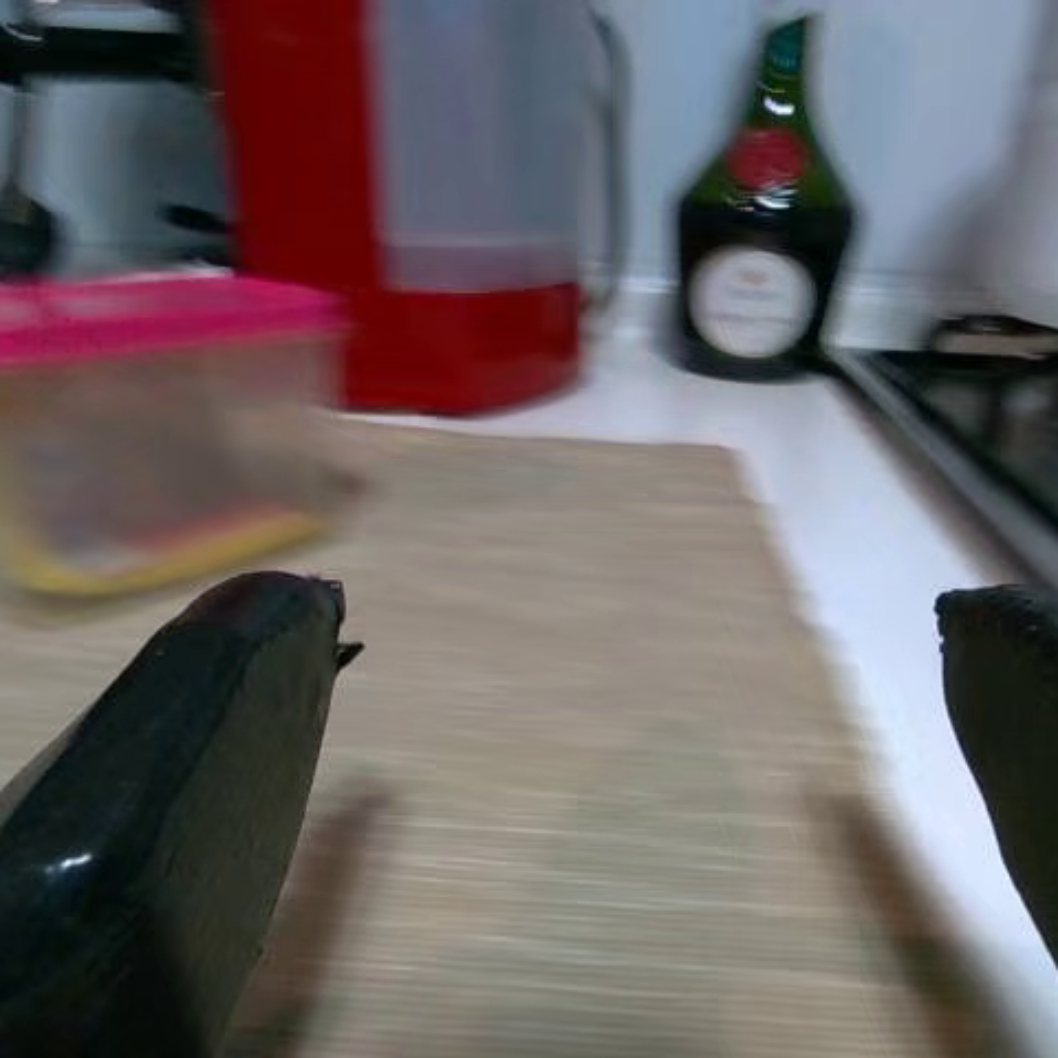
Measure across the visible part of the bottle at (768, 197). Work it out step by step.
True span: about 8.3 cm
Edges: (684, 196), (849, 199)
Apparent span = sqrt((849 - 684)^2 + (199 - 196)^2) = 165 px
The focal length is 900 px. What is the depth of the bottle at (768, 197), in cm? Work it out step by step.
Distance = focal length * true span / apparent span = 900 * 8.3 / 165 = 45.3 cm
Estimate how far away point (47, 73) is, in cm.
43.6
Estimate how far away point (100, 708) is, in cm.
6.7
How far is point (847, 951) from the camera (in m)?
0.12
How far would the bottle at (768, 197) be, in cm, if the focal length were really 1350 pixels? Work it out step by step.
Distance = focal length * true span / apparent span = 1350 * 8.3 / 165 = 67.9 cm
